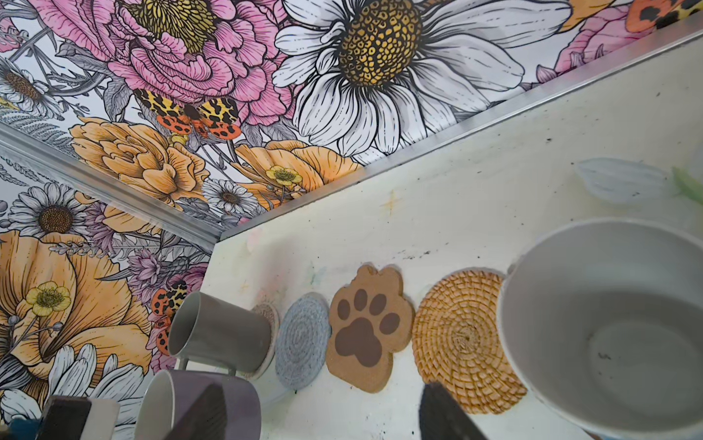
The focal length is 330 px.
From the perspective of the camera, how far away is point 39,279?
56.7 cm

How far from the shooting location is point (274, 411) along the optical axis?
410 millimetres

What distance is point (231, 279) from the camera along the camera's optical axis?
0.643m

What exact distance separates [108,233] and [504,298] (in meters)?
0.780

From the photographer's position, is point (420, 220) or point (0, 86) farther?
point (0, 86)

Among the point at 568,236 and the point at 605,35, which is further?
the point at 605,35

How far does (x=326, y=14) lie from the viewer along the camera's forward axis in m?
0.326

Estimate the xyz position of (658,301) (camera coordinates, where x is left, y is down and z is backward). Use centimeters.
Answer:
(-15.9, 3.9, -18.8)

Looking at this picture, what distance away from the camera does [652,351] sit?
0.204 meters

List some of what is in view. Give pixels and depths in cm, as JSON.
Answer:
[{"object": "lavender cup", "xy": [242, 417], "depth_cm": 28.6}, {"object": "bare grey woven coaster", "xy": [300, 341], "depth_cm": 42.0}]

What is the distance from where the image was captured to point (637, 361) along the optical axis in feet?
0.678

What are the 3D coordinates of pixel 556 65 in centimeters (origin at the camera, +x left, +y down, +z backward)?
(-20.7, -14.7, -35.5)

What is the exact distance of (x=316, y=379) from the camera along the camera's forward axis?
1.265 ft

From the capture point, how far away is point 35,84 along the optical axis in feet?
1.499

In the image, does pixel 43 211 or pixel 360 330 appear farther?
pixel 43 211

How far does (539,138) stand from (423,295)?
17.8cm

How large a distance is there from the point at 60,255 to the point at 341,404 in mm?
625

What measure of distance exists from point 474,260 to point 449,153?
131 millimetres
